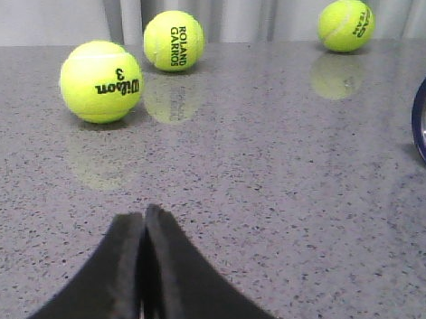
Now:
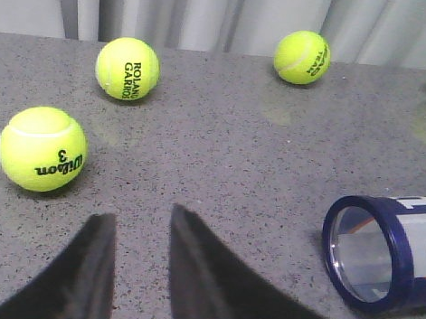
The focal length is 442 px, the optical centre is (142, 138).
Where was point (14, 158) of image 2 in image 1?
[74, 81]
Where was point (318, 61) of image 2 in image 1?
[363, 21]
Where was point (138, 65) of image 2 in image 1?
[183, 29]
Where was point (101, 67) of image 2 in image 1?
[148, 38]
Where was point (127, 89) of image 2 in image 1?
[174, 53]
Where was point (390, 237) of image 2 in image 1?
out of view
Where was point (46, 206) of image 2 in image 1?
[108, 134]
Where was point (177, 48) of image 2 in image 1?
[219, 41]
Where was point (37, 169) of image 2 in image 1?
[97, 87]
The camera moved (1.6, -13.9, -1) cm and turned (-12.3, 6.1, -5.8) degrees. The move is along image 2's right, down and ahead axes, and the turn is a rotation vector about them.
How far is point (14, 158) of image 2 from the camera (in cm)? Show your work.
Same point in image 1: (74, 81)
Lens distortion: small
Corrected for the turn = (74, 81) rotated by (12.3, -6.1, 5.8) degrees = (31, -32)
Shift in y = -32 - 158 = -190 px
Pixels from centre = -32 - 138 = -170 px
Depth = (focal length * move down - pixels from centre * move ahead) / shift = (442 * (-13.9) - (-170) * (-1)) / (-190) = (-6143.8 - 170) / (-190) = -6313.8 / (-190) = 33.2 cm
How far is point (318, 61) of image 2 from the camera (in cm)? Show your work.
Same point in image 1: (363, 21)
Lens distortion: small
Corrected for the turn = (363, 21) rotated by (12.3, -6.1, 5.8) degrees = (337, -57)
Shift in y = -57 - 61 = -118 px
Pixels from centre = -57 - 138 = -195 px
Depth = (focal length * move down - pixels from centre * move ahead) / shift = (442 * (-13.9) - (-195) * (-1)) / (-118) = (-6143.8 - 195) / (-118) = -6338.8 / (-118) = 53.7 cm
